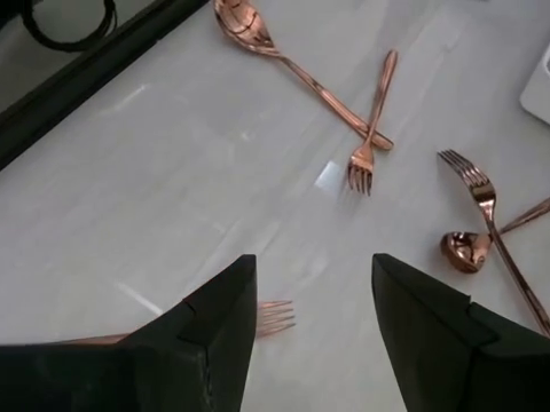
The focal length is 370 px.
What side-to-side motion aligns the claw with the copper utensil located at (275,316) in cm?
1.7cm to the left

Could you tell me the side and height adjustment to line the gripper up with the spoon located at (242,24)?
Options: 4.9cm to the left and 9.8cm up | 4.9cm to the right and 9.8cm up | 4.9cm to the left and 9.8cm down | 4.9cm to the right and 9.8cm down
4.9cm to the left and 9.8cm up

The fork located at (477,181): nearer than 11cm to the end effector's fingertips?
Options: Yes | No
No

Distance from the jaw tips to the copper utensil located at (275,316) along the approach axis?
Options: 23.4cm | 11.5cm
11.5cm

